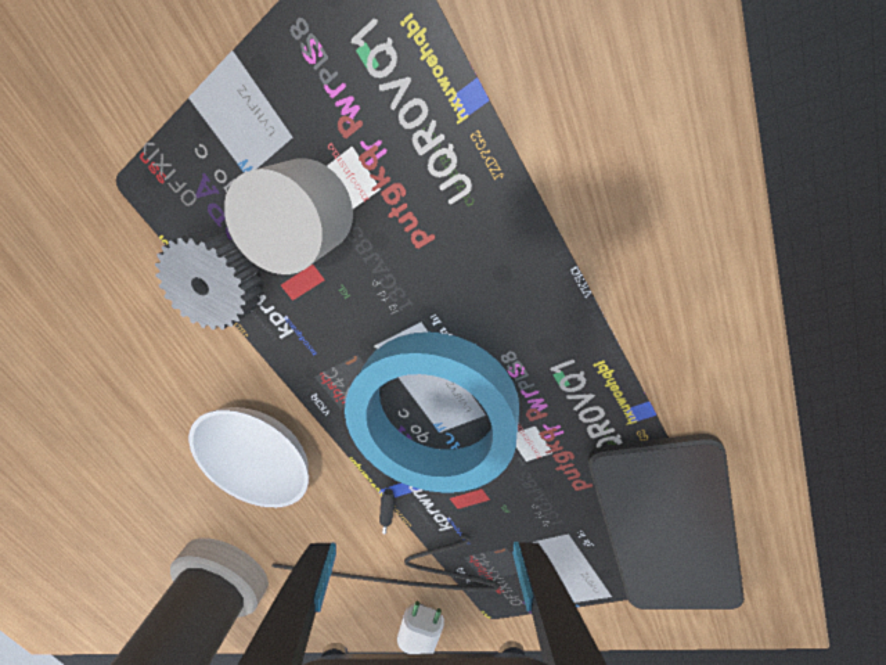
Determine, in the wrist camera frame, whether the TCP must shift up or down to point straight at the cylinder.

Up.

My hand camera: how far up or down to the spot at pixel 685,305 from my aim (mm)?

Up by 58 millimetres.

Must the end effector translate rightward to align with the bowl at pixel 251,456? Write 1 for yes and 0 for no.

0

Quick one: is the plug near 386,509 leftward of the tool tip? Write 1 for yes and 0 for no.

1

